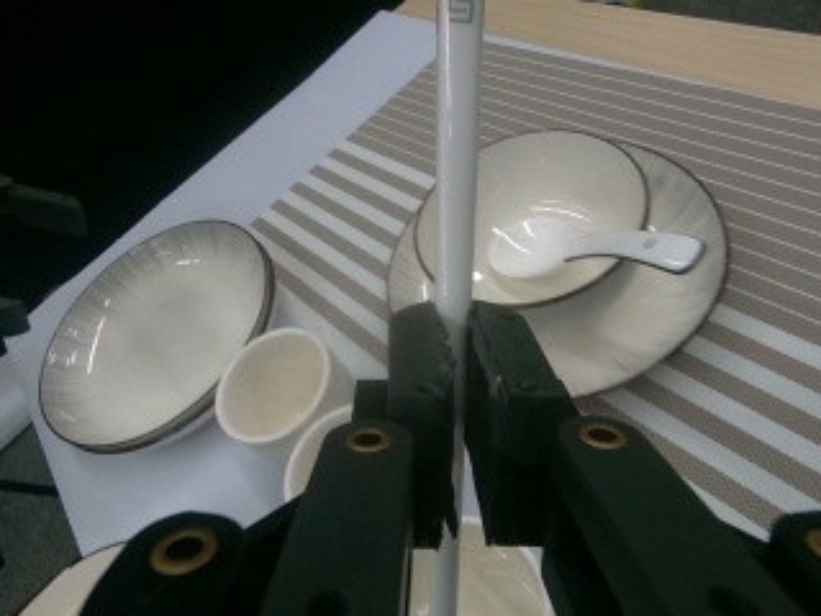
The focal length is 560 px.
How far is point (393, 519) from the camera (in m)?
0.056
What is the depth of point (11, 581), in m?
1.175
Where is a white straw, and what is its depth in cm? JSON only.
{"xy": [455, 232], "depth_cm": 9.1}
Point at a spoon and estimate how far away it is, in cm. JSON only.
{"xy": [534, 247], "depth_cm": 30.2}
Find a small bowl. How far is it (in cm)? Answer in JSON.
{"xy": [160, 322], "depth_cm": 42.5}
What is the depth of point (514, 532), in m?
0.077
